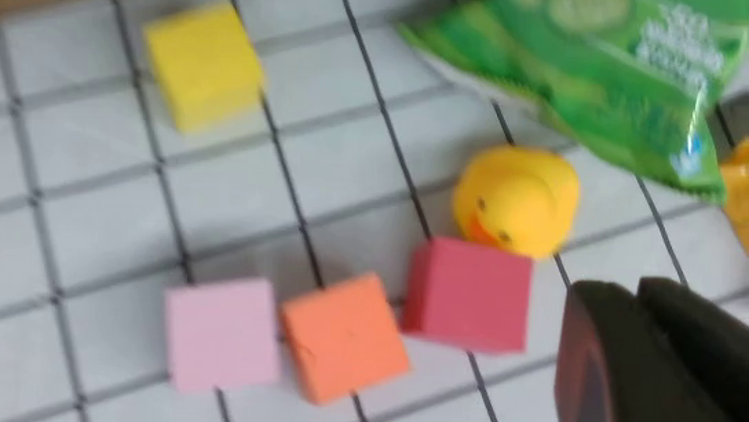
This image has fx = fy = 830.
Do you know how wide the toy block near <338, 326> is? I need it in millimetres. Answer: The breadth of the toy block near <338, 326> is about 40 mm.
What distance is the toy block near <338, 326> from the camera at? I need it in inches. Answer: Measured from the camera, the toy block near <338, 326> is 11.9 in away.
